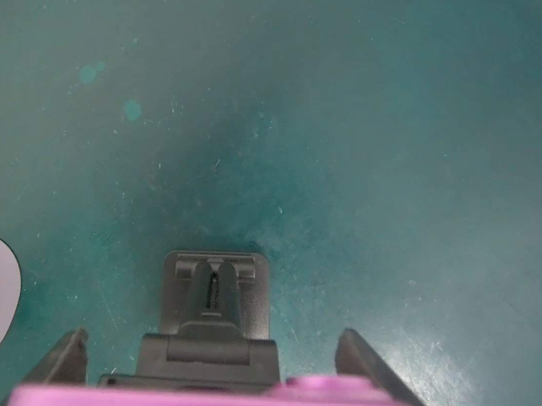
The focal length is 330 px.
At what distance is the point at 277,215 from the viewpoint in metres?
0.236

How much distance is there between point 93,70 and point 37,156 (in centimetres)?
7.3

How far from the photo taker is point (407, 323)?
0.245m

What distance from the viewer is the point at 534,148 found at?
0.264 meters

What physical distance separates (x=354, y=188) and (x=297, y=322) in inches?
3.66

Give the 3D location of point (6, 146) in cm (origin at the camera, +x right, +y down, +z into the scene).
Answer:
(-19.3, -3.7, 20.8)

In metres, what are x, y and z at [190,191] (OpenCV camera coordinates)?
(-0.057, -0.008, 0.228)

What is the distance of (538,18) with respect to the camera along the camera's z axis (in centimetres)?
27.1

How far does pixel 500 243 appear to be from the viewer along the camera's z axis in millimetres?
257

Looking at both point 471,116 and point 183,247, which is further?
point 471,116

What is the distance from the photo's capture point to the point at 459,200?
25.5cm

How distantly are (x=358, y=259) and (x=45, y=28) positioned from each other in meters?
0.280

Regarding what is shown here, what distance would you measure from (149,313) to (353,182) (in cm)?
16.3

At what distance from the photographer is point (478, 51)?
0.263 m

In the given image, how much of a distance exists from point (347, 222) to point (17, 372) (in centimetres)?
24.0

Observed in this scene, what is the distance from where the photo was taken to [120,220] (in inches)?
8.64

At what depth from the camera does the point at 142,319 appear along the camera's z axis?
219 millimetres

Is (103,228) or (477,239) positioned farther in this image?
(477,239)

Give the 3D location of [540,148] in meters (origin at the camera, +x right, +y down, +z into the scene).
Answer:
(0.183, -0.038, 0.265)

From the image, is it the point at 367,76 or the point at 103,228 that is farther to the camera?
the point at 367,76

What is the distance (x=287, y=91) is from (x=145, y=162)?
11.4 cm
